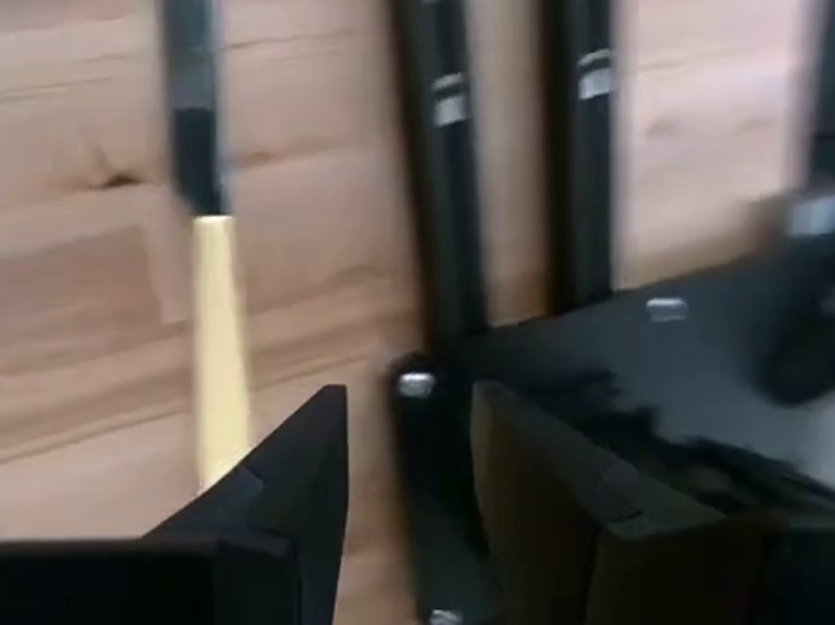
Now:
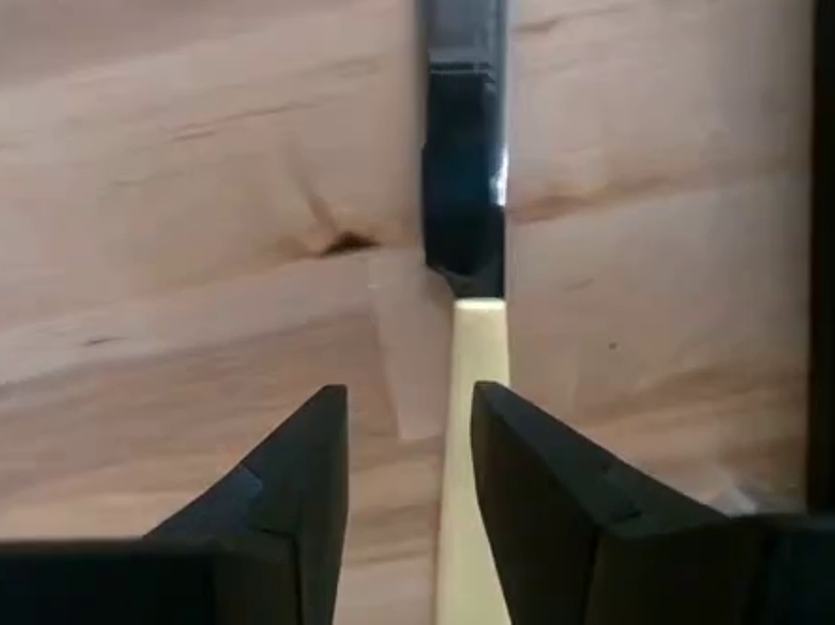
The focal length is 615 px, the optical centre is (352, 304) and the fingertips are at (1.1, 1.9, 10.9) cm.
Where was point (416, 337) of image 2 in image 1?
[169, 246]
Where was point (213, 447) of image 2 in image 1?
[16, 339]
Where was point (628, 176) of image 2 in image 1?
[300, 141]
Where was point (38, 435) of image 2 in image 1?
out of view
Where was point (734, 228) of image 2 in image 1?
[365, 175]
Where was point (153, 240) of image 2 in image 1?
out of view
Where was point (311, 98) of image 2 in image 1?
[90, 78]
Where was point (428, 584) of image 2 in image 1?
[186, 434]
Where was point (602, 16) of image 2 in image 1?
[279, 43]
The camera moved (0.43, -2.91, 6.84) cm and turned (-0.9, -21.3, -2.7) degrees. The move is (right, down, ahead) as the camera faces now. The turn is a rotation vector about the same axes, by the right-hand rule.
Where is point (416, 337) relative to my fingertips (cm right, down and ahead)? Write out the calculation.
Same point in image 1: (169, 246)
Lens distortion: small
With the camera's turn undone = (169, 246) rotated by (0.9, 21.3, 2.7) degrees = (406, 236)
Disparity in y = 236 - 337 = -101 px
Pixels from centre = 236 - 304 = -68 px
Depth = (focal length * move down - pixels from centre * move ahead) / disparity = (615 * (-2.91) - (-68) * 6.84) / (-101) = (-1789.65 - (-465.12)) / (-101) = -1324.53 / (-101) = 13.1 cm
Right of the camera = (x - centre x) * depth / focal length = (416 - 352) * 13.1 / 615 = 1.4 cm
Down from the camera = (y - centre y) * depth / focal length = (337 - 304) * 13.1 / 615 = 0.7 cm
Offset = (right, down, depth) - fingertips = (1.4, 0.7, 13.1) - (1.1, 1.9, 10.9) = (0.3, -1.2, 2.2) cm
If I closed now, would that point be between the fingertips? no
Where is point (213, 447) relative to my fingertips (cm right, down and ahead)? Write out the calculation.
Same point in image 1: (16, 339)
Lens distortion: small
With the camera's turn undone = (16, 339) rotated by (0.9, 21.3, 2.7) degrees = (272, 317)
Disparity in y = 317 - 447 = -130 px
Pixels from centre = 317 - 304 = 13 px
Depth = (focal length * move down - pixels from centre * move ahead) / disparity = (615 * (-2.91) - 13 * 6.84) / (-130) = (-1789.65 - 88.92) / (-130) = -1878.57 / (-130) = 14.5 cm
Right of the camera = (x - centre x) * depth / focal length = (213 - 352) * 14.5 / 615 = -3.3 cm
Down from the camera = (y - centre y) * depth / focal length = (447 - 304) * 14.5 / 615 = 3.4 cm
Offset = (right, down, depth) - fingertips = (-3.3, 3.4, 14.5) - (1.1, 1.9, 10.9) = (-4.4, 1.5, 3.6) cm
If I closed now, would that point be between the fingertips? no
